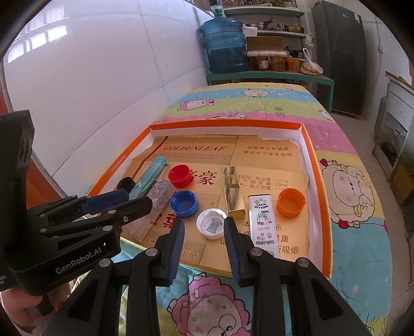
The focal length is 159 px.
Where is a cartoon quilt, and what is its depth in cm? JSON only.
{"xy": [254, 103], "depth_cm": 37.7}
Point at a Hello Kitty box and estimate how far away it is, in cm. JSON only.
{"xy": [262, 222], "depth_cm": 13.9}
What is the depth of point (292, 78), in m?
0.68
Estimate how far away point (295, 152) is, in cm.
20.8
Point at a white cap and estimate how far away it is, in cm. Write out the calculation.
Pixel: (211, 223)
Edges: (208, 239), (213, 208)
Size in the image = √((213 - 208)² + (239 - 208)²) = 31 px
True size ≈ 3.2 cm
Depth = focal length × true size / size in the image = 159 × 3.2 / 31 = 16.4 cm
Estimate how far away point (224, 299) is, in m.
0.10
